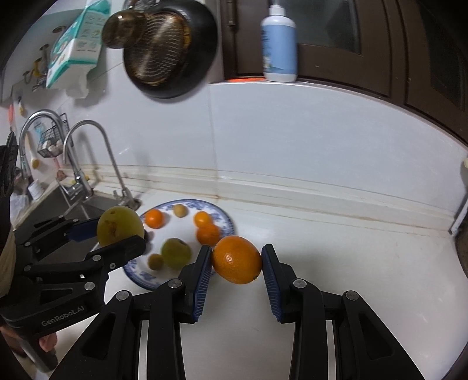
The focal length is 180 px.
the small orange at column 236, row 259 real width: 3.4 cm.
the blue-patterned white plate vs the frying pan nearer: The frying pan.
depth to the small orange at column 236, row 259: 10.8 cm.
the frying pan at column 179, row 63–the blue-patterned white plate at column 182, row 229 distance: 30.0 cm.
